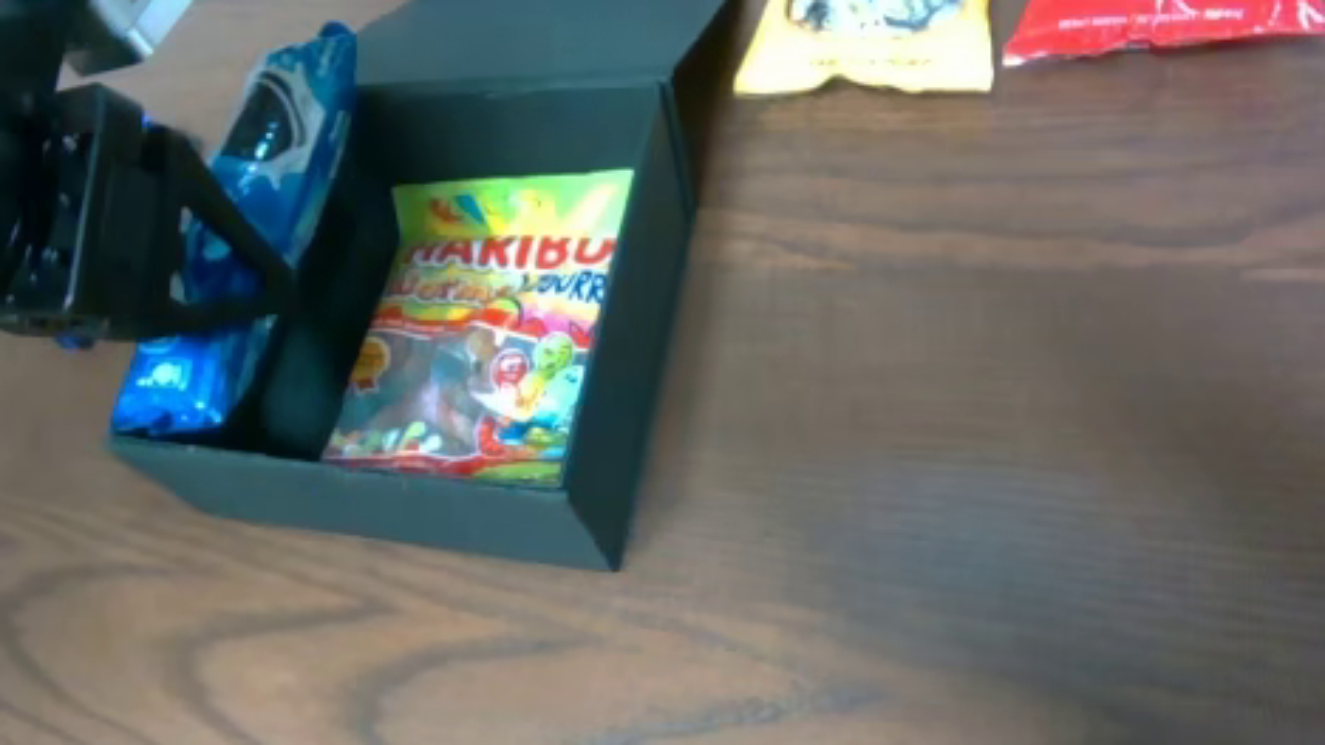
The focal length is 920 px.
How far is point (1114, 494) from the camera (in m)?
0.325
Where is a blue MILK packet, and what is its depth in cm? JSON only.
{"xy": [284, 148], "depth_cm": 34.9}
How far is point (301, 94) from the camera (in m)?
0.353
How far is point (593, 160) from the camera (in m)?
0.406
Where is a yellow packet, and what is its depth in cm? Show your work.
Location: (907, 43)
Edges: (751, 46), (992, 46)
Size in the image = 992 − 751 = 241 px
Actual size ≈ 10.4 cm
Depth = focal length × actual size / size in the image = 920 × 10.4 / 241 = 39.7 cm
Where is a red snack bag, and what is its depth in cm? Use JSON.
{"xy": [1082, 38], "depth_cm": 38.7}
